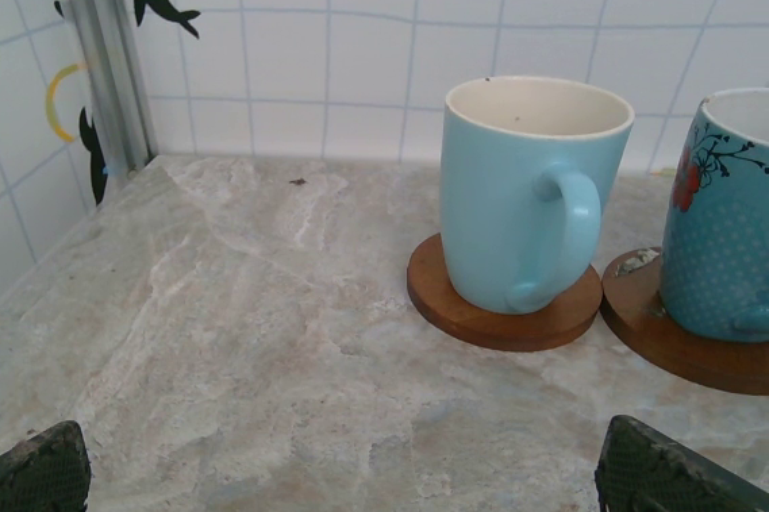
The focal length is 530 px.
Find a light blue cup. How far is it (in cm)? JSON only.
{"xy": [533, 196], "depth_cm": 22.1}
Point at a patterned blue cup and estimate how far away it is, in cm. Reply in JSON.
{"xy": [722, 223], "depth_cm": 22.5}
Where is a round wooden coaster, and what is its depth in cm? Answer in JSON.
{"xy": [506, 316], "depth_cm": 28.0}
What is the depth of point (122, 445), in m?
0.234
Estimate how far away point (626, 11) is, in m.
0.409
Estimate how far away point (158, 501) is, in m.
0.211
